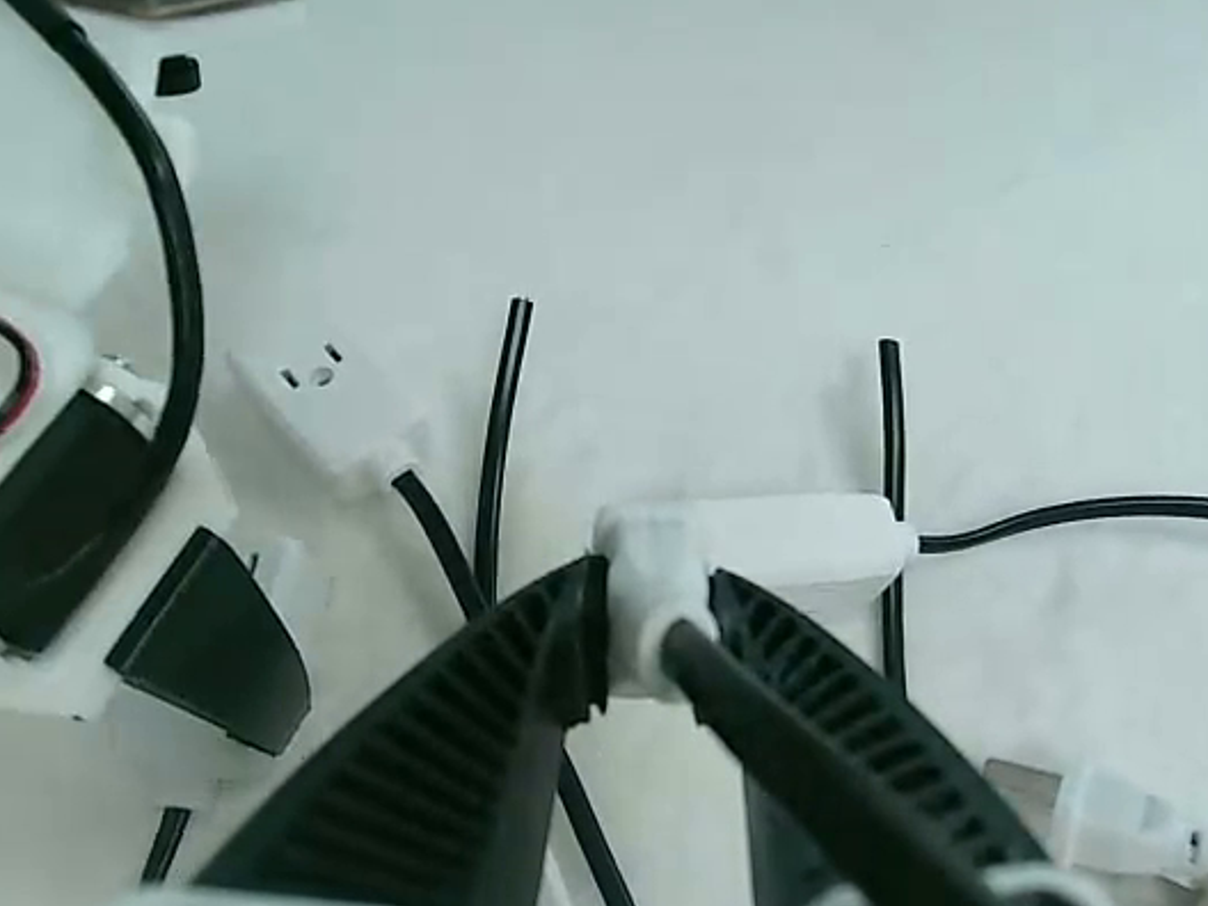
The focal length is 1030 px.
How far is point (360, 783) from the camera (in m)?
0.09
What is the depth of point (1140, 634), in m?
0.24
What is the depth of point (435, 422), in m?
0.27
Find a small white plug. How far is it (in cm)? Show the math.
Position in the image: (1097, 822)
Edge pixels: (1125, 873), (1138, 787)
Size in the image = √((1138 − 1125)² + (873 − 787)²) = 87 px
True size ≈ 1.8 cm
Distance from the camera = focal length × true size ÷ size in the image = 1030 × 1.8 ÷ 87 = 21.3 cm
